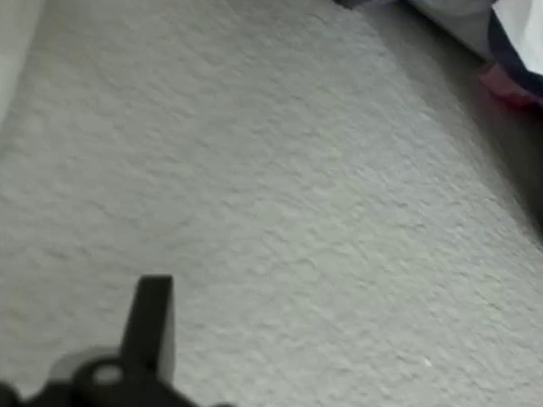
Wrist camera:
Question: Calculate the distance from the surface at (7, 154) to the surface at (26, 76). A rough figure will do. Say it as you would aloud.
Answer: Three centimetres.

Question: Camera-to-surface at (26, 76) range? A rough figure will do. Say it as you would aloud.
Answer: Twenty-one centimetres.

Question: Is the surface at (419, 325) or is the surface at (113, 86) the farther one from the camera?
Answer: The surface at (419, 325).

